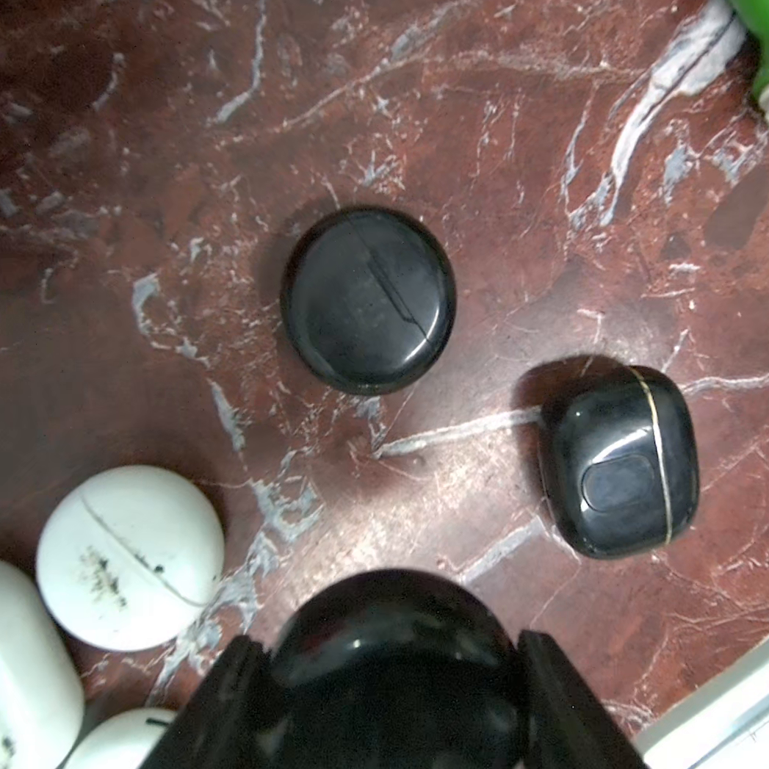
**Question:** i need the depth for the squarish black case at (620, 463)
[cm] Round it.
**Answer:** 14 centimeters

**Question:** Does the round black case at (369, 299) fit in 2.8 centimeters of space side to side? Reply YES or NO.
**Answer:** NO

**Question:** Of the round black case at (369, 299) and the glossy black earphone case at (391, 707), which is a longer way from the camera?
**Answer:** the round black case

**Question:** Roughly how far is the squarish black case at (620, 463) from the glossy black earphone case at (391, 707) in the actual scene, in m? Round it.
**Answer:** 0.10 meters

